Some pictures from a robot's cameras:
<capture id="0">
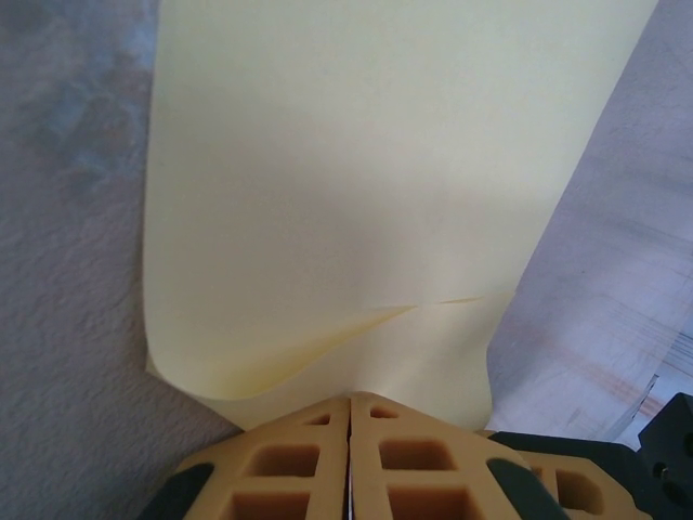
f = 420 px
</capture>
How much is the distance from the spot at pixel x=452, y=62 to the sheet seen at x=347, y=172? 0.026 m
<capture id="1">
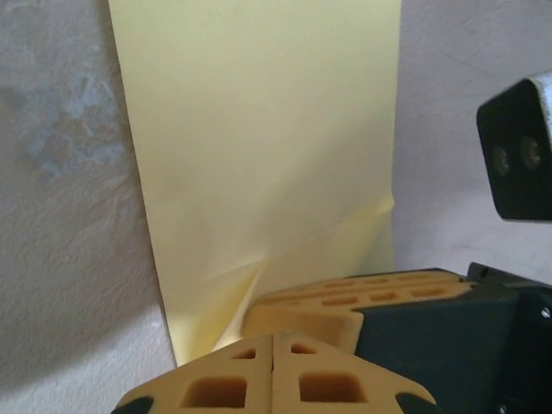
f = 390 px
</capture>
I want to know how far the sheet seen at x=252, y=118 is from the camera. 0.103 m
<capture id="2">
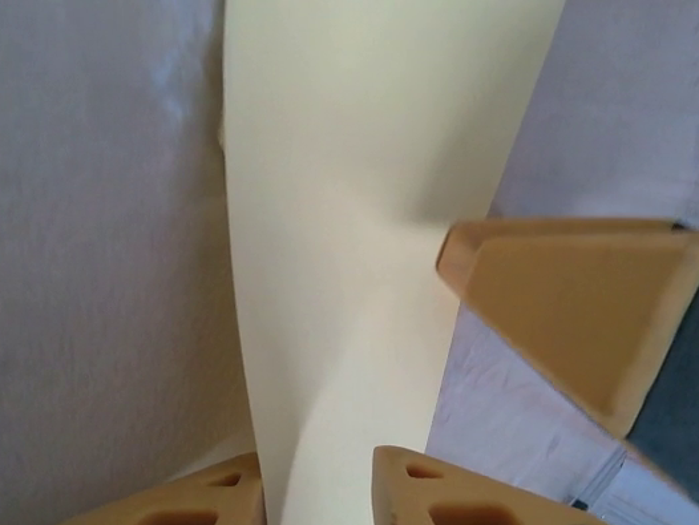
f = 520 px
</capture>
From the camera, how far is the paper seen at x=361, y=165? 0.106 m
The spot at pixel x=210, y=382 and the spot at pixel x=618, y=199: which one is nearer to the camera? The spot at pixel x=210, y=382
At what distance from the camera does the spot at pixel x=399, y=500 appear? 0.071 m
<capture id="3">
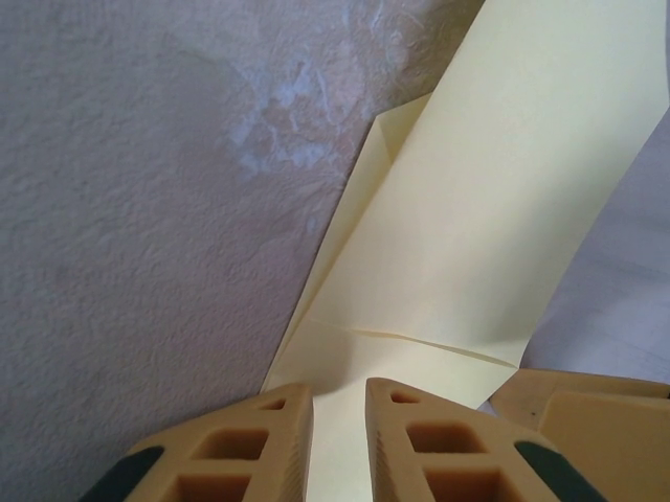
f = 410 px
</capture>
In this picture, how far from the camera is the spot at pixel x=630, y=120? 0.156 m
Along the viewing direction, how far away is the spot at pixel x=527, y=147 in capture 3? 0.116 m
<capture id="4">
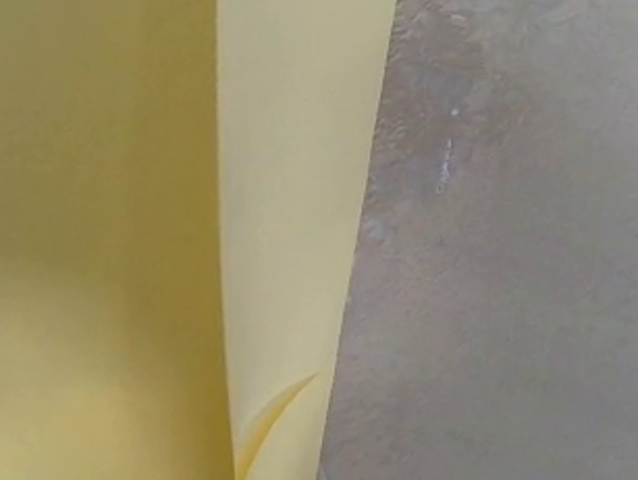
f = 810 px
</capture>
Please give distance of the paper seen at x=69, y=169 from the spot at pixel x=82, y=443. 0.047 m
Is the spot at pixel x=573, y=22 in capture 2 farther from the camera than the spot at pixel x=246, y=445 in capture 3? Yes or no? Yes
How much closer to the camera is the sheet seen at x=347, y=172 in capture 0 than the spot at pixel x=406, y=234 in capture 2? 0.062 m
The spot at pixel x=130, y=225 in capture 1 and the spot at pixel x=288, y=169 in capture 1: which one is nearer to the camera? The spot at pixel x=130, y=225 in capture 1
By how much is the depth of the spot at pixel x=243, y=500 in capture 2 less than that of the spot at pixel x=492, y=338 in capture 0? 0.060 m
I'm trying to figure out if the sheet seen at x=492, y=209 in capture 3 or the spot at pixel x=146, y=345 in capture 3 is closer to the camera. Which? The spot at pixel x=146, y=345 in capture 3
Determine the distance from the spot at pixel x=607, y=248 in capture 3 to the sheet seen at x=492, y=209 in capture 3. 0.108 m
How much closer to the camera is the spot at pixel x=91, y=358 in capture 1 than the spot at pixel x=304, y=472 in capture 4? 0.084 m
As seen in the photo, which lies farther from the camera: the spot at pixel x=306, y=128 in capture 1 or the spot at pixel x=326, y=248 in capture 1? The spot at pixel x=326, y=248 in capture 1
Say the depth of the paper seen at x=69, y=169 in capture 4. 0.123 m
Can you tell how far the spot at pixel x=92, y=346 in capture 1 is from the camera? 0.091 m
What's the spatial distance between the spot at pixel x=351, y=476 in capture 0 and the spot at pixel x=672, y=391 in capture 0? 0.692 m
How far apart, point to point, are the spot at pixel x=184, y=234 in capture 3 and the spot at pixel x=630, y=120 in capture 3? 0.173 m
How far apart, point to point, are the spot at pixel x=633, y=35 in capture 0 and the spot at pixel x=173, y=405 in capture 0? 0.131 m
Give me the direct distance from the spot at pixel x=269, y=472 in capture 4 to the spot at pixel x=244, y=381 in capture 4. 0.023 m
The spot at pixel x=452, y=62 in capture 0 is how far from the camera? 0.068 m
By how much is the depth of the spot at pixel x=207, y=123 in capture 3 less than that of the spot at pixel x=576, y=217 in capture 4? 0.174 m
